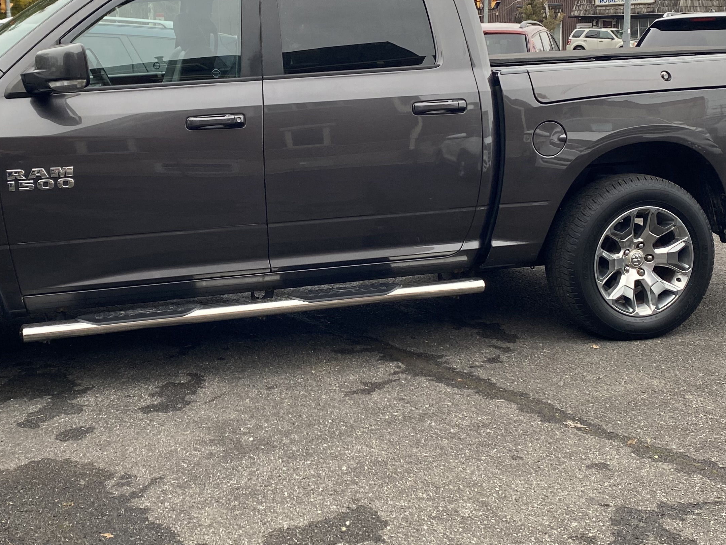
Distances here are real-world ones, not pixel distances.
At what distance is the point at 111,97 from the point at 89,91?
10cm

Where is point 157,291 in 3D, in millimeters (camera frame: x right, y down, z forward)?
(-954, 86, 4590)

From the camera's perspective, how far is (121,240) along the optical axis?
14.7ft

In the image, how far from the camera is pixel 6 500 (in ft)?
11.5

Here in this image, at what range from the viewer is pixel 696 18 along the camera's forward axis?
477 inches

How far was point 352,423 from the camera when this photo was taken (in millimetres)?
4299

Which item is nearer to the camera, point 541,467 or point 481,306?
point 541,467

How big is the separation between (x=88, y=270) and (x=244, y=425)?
1014 mm

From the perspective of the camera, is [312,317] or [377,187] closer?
[377,187]

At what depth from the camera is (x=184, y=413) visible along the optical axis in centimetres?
439

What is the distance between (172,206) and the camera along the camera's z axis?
450 cm

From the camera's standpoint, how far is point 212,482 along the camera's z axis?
3701 millimetres

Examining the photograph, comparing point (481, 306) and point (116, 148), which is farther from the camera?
point (481, 306)

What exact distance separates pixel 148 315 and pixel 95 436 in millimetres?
629

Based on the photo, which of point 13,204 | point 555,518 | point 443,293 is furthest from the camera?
point 443,293

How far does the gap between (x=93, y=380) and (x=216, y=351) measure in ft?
2.39

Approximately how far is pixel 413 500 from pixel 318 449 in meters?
0.56

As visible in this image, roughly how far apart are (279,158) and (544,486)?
1.90 metres

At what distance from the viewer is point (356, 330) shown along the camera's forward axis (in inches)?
226

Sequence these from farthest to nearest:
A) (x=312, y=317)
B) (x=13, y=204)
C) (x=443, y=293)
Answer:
(x=312, y=317)
(x=443, y=293)
(x=13, y=204)

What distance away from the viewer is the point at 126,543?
10.6ft

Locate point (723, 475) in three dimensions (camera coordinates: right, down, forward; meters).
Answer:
(1.31, 0.74, 3.84)

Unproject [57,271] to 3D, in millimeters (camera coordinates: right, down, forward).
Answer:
(-1383, -2, 4432)
